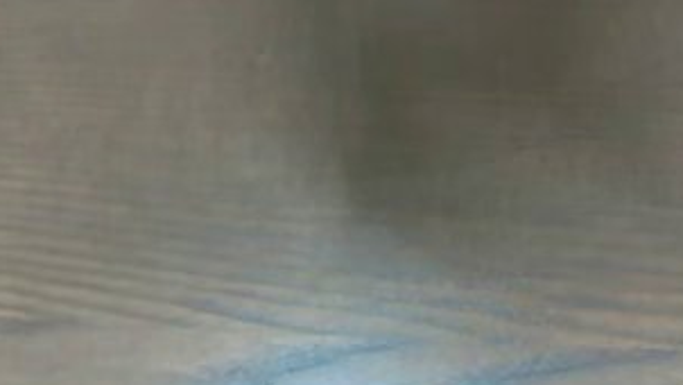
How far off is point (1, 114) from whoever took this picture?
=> 0.333 m.
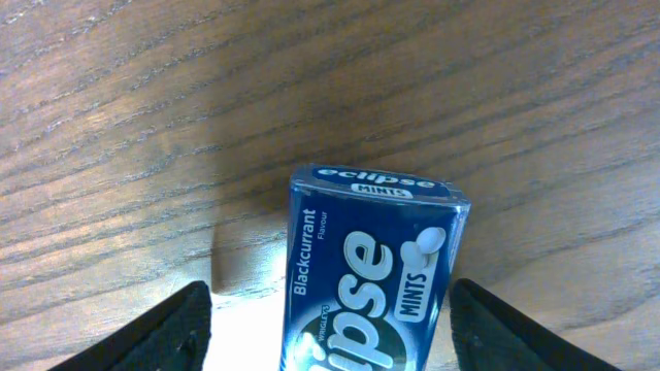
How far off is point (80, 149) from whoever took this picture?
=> 0.096 m.
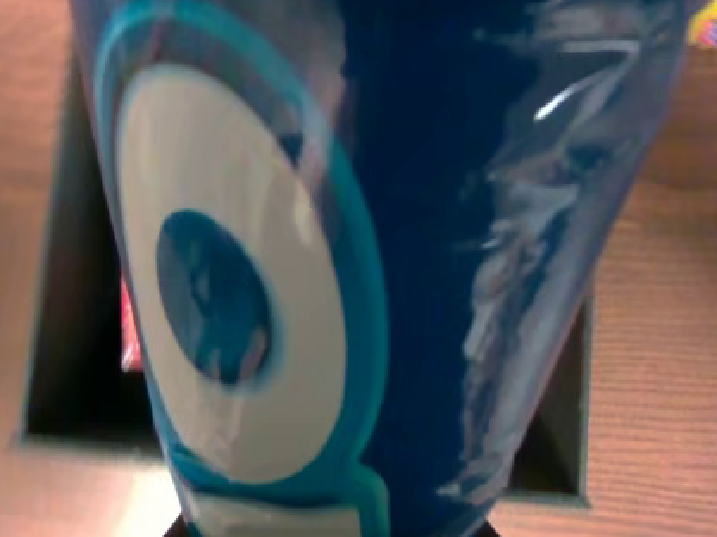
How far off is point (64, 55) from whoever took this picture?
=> 0.281 m.
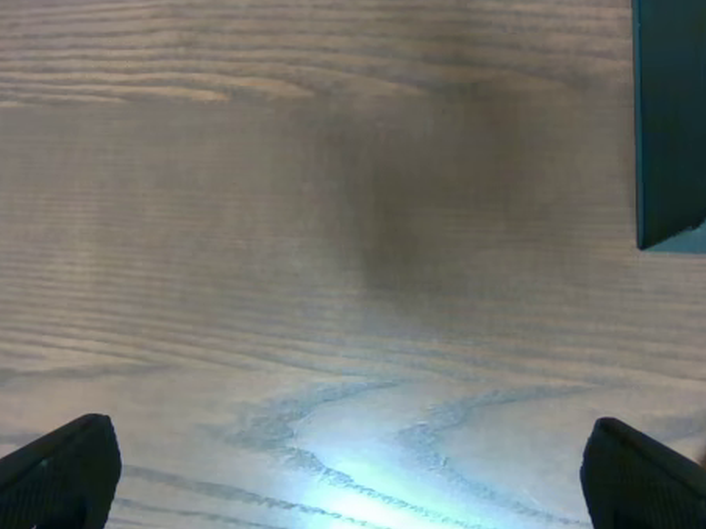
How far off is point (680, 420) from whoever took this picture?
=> 0.276 m.
